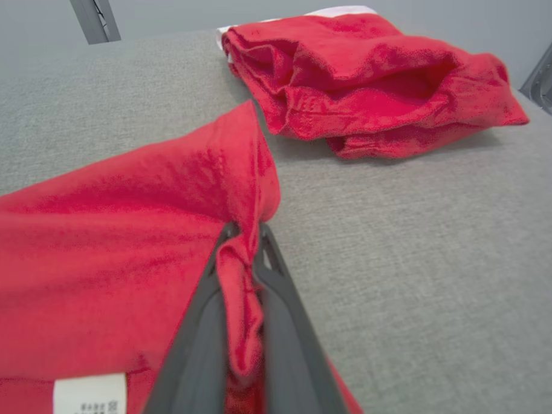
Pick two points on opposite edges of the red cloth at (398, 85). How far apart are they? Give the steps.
Actual size ≈ 14.9 cm
Endpoints: (247, 85), (509, 85)
Size in pixels = 509 − 247 = 262 px
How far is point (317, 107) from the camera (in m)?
0.154
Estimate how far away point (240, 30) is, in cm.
19.6
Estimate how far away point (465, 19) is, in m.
0.577
